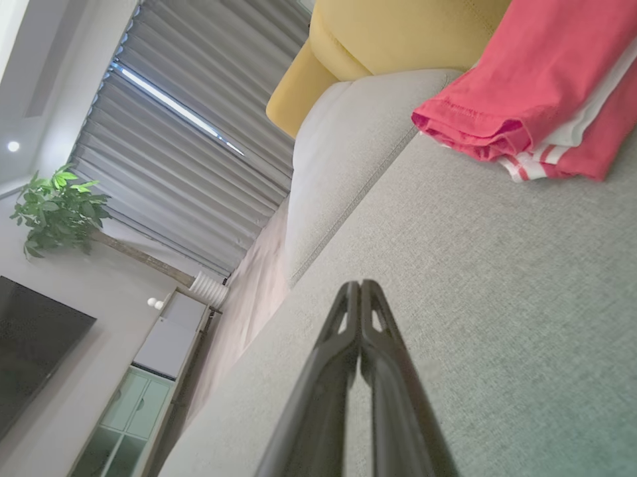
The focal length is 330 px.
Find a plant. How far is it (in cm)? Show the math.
Position in the image: (58, 209)
Edges: (34, 256), (78, 181)
Apparent size = √((78 − 34)² + (256 − 181)²) = 87 px
Actual size ≈ 74.8 cm
Distance = focal length × actual size ÷ apparent size = 330 × 74.8 ÷ 87 = 283.7 cm
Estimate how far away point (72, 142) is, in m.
3.18
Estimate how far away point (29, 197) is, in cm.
269.7
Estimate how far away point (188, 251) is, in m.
3.94
